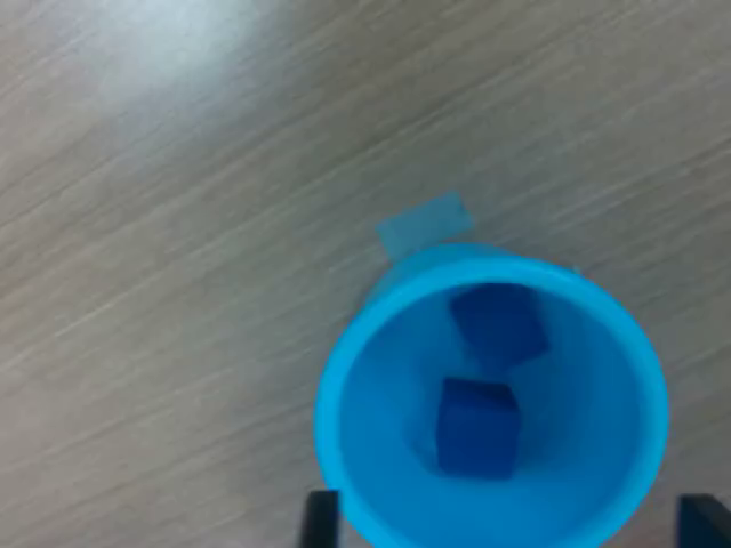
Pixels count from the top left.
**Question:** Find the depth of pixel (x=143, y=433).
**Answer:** I'd say 283 millimetres.

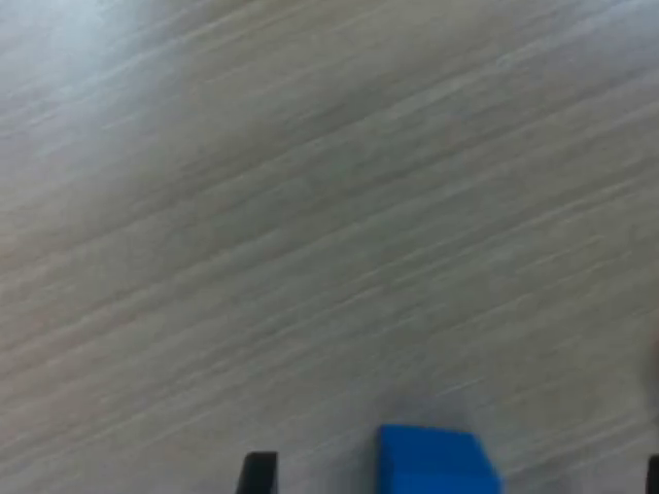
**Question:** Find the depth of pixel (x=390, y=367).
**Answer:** I'd say 171 millimetres.

